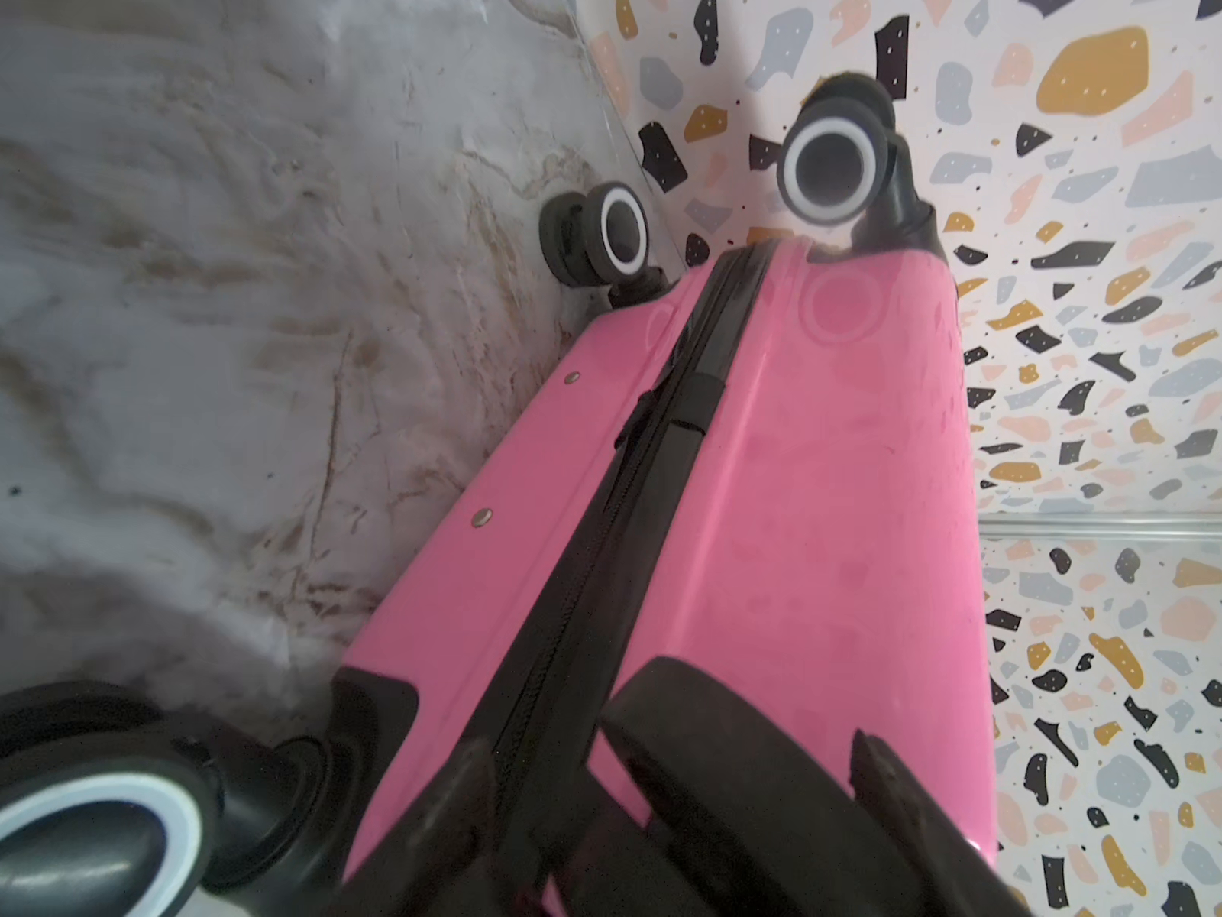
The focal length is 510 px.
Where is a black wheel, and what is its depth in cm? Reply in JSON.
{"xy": [832, 157], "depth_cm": 23.4}
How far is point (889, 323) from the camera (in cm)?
21.6
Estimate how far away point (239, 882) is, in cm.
13.2
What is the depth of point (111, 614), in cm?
15.4
